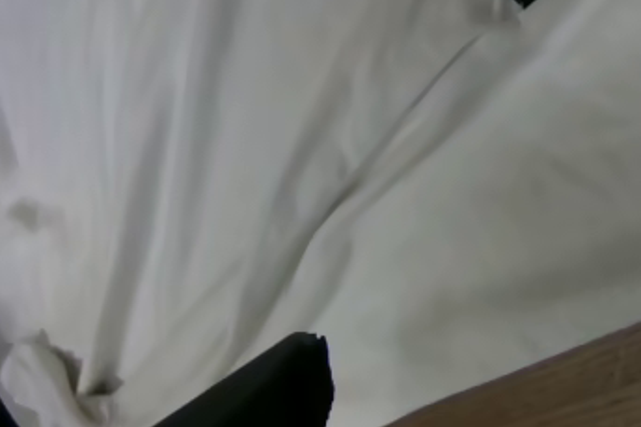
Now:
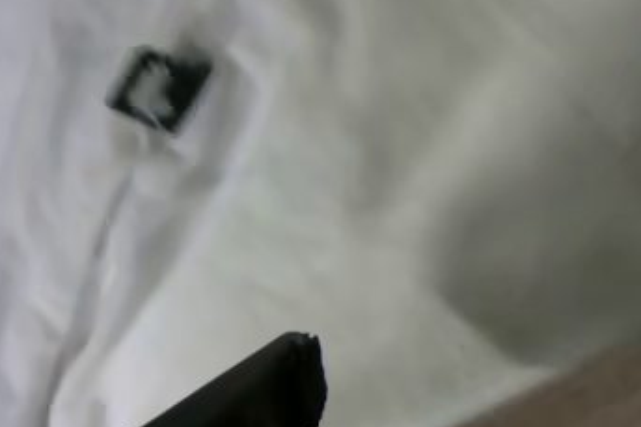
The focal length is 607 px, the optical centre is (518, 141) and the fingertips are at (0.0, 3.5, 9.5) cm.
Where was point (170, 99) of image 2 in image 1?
out of view
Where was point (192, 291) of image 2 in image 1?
[471, 152]
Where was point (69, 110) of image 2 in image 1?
out of view
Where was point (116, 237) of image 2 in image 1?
[437, 92]
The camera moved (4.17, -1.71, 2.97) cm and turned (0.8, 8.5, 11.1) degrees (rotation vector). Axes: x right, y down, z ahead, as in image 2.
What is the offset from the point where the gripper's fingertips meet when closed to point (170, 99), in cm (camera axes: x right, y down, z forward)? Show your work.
Same point in image 1: out of view, so can't triangulate
Depth ≈ 12.6 cm
Right of the camera = (x - centre x) * depth / focal length = (170 - 518) * 12.6 / 607 = -7.2 cm
Down from the camera = (y - centre y) * depth / focal length = (99 - 141) * 12.6 / 607 = -0.9 cm
Offset = (right, down, depth) - fingertips = (-7.2, -0.9, 12.6) - (0.0, 3.5, 9.5) = (-7.2, -4.4, 3.1) cm
Would closing now pinch that exact spot? no
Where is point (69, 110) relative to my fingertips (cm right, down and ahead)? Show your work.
Same point in image 1: out of view, so can't triangulate
Depth ≈ 14.1 cm
Right of the camera ≈ -10.6 cm
Down from the camera ≈ -0.7 cm
Offset = (right, down, depth) - fingertips = (-10.6, -0.7, 14.1) - (0.0, 3.5, 9.5) = (-10.6, -4.2, 4.6) cm
Would closing now pinch that exact spot? no
